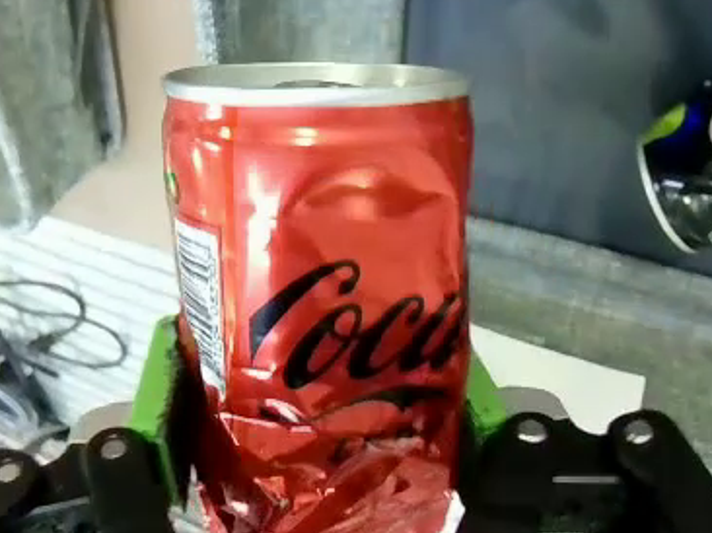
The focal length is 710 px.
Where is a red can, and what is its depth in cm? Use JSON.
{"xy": [320, 174], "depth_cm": 9.5}
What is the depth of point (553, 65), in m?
0.259
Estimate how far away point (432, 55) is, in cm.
27.8
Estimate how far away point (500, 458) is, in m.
0.099
